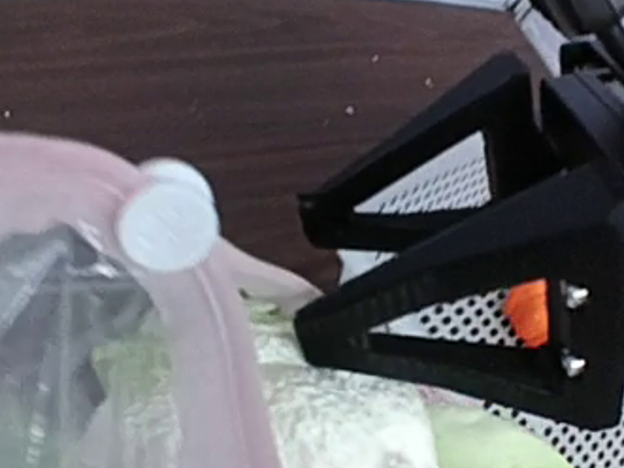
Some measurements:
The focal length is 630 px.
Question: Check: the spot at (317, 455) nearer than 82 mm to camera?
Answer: No.

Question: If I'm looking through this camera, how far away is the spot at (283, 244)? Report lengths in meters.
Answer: Maybe 0.444 m.

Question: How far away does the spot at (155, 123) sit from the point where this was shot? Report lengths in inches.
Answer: Around 18.0 in.

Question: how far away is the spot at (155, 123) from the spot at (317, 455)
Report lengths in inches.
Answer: About 14.4 in apart.

